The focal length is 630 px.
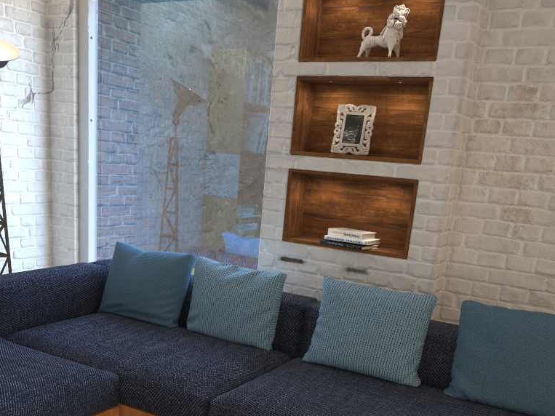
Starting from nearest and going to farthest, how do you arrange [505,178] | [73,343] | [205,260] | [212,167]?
[73,343] → [505,178] → [205,260] → [212,167]

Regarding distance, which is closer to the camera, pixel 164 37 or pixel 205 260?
pixel 205 260

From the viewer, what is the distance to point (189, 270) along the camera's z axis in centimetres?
334

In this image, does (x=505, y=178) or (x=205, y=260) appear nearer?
(x=505, y=178)

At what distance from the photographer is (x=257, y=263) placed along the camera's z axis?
3810 millimetres

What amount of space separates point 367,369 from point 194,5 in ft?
7.88

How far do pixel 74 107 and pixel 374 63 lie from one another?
2.14m

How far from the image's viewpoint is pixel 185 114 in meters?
4.03

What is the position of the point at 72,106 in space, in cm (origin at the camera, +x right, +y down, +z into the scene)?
(-134, -65, 434)

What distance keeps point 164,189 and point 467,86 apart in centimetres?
195

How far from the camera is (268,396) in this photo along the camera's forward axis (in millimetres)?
2380

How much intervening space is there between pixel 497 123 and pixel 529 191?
343 millimetres

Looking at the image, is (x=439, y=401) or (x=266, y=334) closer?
(x=439, y=401)

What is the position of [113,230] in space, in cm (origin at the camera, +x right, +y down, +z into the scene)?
(-111, 15, 435)

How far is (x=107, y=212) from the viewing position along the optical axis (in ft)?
14.3

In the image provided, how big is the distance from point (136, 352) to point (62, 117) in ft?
7.15

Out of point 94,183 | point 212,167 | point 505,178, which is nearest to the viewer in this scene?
point 505,178

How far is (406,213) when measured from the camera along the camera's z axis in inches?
129

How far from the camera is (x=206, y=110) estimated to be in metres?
3.95

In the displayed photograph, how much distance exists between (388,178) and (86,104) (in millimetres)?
2209

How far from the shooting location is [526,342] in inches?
95.7

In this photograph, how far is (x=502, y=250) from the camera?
3.05 metres

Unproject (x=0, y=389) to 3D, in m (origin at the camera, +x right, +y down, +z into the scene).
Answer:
(-1.02, 0.65, 2.21)
